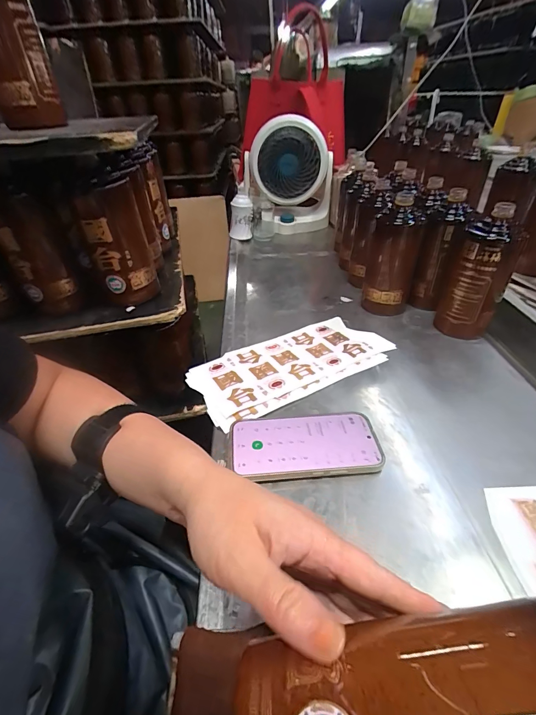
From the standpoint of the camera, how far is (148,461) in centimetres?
25.3

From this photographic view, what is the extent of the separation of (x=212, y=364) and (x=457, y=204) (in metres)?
0.447

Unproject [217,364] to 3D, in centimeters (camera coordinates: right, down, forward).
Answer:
(-7.1, 1.0, 47.8)

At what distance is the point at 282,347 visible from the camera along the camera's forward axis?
0.515m

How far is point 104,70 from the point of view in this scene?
4.360 feet

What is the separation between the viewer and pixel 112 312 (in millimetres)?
482

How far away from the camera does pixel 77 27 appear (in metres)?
1.262

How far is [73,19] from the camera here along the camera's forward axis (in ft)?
4.107

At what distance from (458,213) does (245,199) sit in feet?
1.600

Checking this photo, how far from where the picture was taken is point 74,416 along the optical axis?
30.1 cm

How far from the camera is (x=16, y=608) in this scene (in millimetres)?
177

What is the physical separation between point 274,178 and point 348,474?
779 millimetres

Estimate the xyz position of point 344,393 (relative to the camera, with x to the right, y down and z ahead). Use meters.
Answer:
(0.099, 0.047, 0.438)

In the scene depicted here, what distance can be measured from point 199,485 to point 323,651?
0.351ft

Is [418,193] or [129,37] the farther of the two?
[129,37]

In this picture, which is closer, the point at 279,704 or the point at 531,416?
the point at 279,704

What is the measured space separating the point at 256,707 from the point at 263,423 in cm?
25.3

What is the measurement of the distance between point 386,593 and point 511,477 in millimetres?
242

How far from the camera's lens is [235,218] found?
0.840 metres

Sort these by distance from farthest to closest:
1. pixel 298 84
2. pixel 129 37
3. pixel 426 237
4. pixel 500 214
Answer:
pixel 129 37
pixel 298 84
pixel 426 237
pixel 500 214

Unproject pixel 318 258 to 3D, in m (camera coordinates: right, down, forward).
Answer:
(0.122, -0.237, 0.810)

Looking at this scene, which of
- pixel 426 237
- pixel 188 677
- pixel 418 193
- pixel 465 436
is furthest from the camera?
pixel 418 193

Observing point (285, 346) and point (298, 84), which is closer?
point (285, 346)
